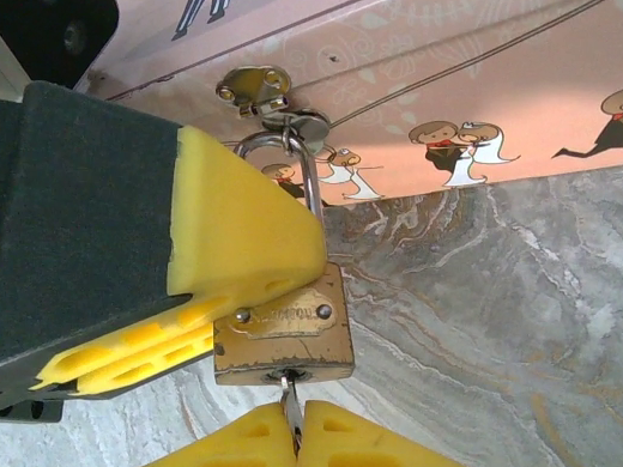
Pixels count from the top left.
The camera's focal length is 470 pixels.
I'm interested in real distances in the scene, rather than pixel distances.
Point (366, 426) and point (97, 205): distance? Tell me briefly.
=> 61 millimetres or so.
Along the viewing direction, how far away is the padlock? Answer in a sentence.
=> The depth is 97 millimetres.
